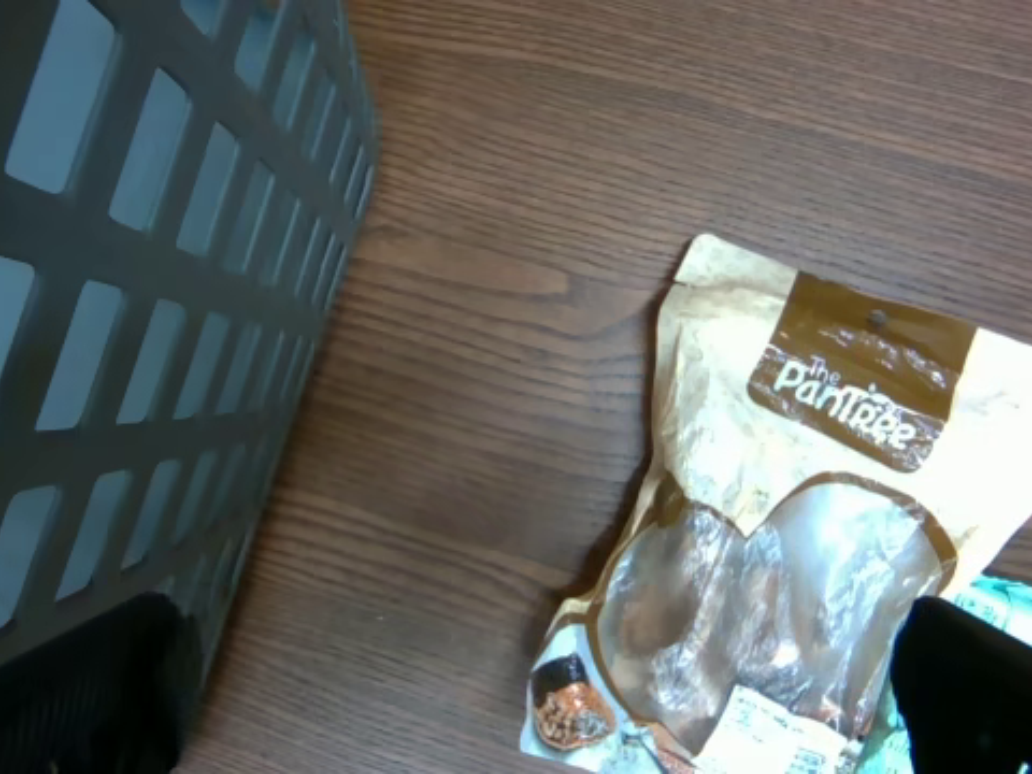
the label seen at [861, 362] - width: 7 centimetres.
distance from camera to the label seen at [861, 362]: 26 centimetres.
